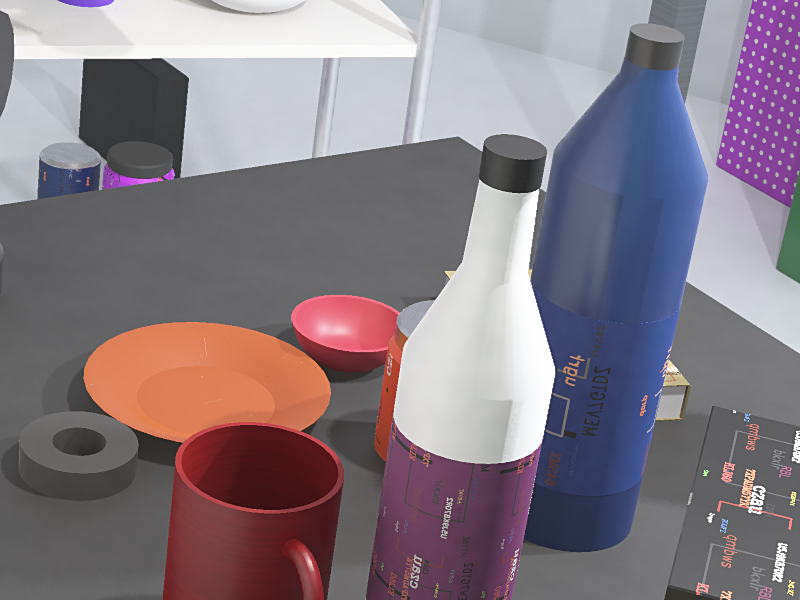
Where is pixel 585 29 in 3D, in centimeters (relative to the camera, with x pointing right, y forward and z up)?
(37.0, 389.1, 54.0)

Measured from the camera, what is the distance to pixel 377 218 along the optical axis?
5.083 feet

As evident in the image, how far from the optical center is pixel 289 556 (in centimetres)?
95.6

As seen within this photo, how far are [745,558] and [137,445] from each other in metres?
0.467

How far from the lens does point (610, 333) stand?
1093 millimetres

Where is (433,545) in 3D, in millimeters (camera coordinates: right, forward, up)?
(17, 969, -122)

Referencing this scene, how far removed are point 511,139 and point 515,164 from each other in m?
0.024

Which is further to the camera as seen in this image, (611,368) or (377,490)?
(377,490)

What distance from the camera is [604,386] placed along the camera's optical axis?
1.109 m

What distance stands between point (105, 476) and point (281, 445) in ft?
0.520

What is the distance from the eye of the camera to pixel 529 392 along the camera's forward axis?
0.938 meters

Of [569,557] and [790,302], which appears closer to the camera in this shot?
[569,557]

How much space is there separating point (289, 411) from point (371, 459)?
6.4 cm

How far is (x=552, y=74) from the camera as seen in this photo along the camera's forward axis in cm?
385.1

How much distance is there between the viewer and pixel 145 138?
3.062 metres

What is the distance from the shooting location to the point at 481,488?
95.3 centimetres

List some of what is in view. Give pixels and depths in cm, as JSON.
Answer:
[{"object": "bowl", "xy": [345, 331], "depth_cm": 135.5}, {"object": "bottle", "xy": [470, 406], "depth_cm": 93.1}]

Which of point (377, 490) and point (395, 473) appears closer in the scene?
point (395, 473)
